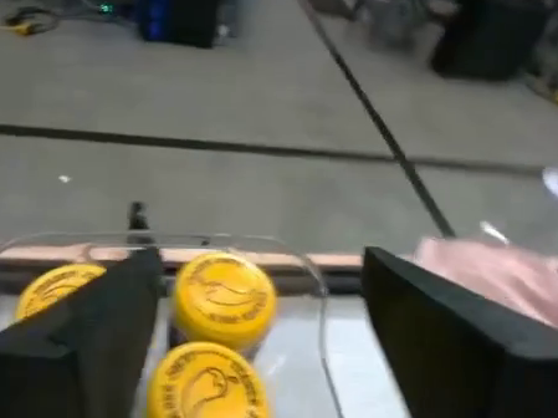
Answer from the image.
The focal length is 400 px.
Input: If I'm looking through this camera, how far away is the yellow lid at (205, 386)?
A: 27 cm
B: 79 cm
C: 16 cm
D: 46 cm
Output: C
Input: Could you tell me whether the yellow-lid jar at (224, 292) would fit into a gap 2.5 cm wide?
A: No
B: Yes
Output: A
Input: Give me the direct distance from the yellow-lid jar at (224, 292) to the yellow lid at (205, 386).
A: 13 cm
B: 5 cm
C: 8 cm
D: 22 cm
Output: B
